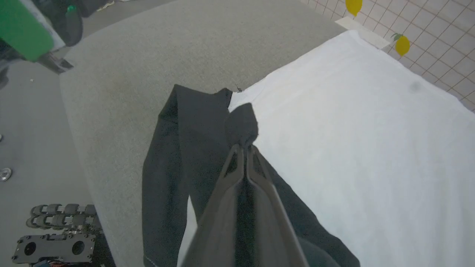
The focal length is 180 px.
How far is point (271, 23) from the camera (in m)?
0.329
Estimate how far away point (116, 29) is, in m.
0.330
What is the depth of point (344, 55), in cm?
28.4
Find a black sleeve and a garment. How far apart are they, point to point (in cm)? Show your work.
Black sleeve: pixel (164, 188), depth: about 17.9 cm
Garment: pixel (188, 150), depth: about 18.4 cm
Difference across the image: about 4.4 cm
Depth difference = 18.4 - 17.9 = 0.5 cm
Straight-line distance = sqrt(difference across the image^2 + depth difference^2) = sqrt(4.4^2 + 0.5^2) = 4.4 cm
